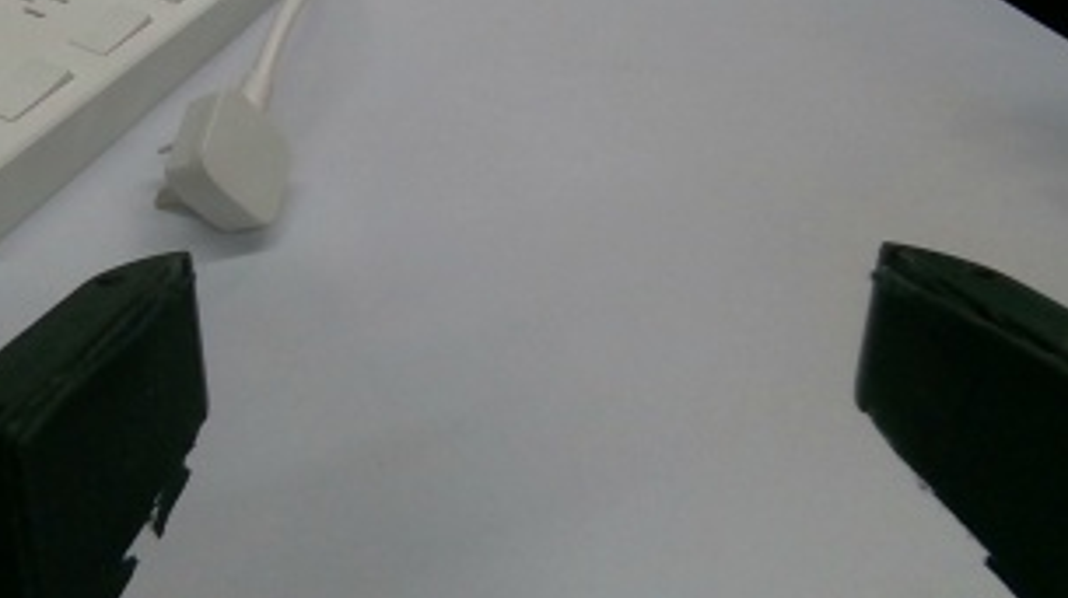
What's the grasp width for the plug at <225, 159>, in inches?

Around 1.5 inches, I'd say.

